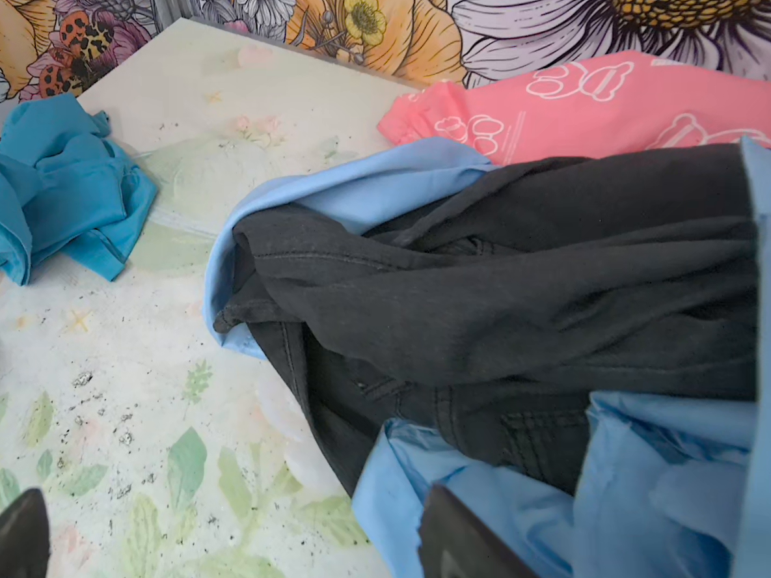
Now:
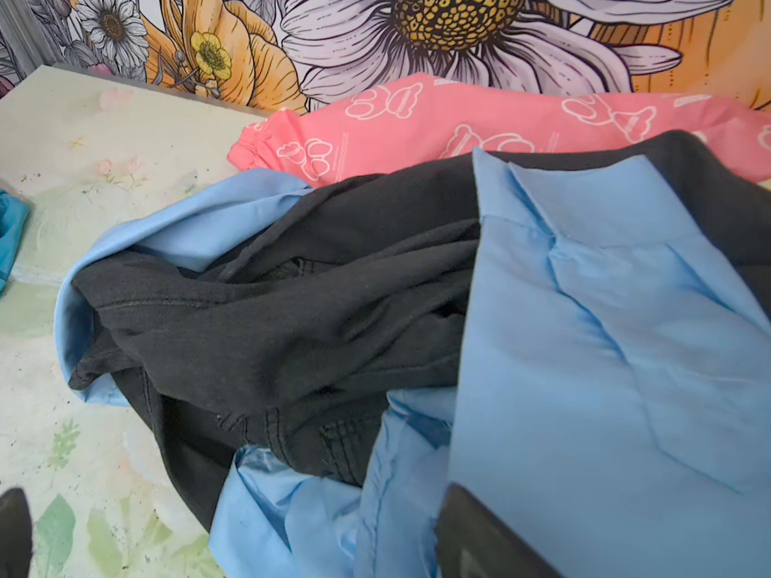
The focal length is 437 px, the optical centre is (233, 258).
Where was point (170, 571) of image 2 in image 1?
[299, 523]
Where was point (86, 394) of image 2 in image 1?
[223, 339]
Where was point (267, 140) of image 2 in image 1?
[424, 112]
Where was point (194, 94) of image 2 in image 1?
[335, 58]
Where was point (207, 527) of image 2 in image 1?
[350, 490]
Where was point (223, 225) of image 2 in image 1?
[389, 192]
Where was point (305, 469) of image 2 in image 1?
[477, 454]
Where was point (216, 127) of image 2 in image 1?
[361, 94]
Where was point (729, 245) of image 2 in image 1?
out of view
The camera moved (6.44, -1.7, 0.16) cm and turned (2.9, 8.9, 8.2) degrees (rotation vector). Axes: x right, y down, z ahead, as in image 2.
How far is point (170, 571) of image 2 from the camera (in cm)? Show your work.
Same point in image 1: (299, 523)
Lens distortion: small, but non-square pixels can throw off triangulation
Depth ≈ 28.5 cm
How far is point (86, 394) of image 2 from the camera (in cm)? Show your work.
Same point in image 1: (223, 339)
Lens distortion: small, but non-square pixels can throw off triangulation
Depth ≈ 35.2 cm
